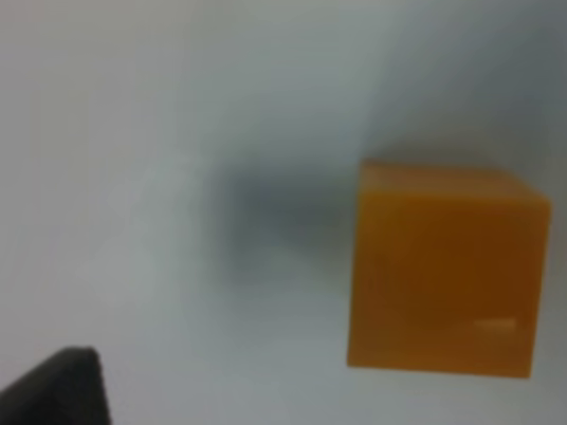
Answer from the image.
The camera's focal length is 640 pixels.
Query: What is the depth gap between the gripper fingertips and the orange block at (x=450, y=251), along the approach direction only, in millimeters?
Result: Roughly 26 millimeters.
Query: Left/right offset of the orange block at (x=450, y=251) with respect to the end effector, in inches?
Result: For the orange block at (x=450, y=251): 0.9 inches to the right.
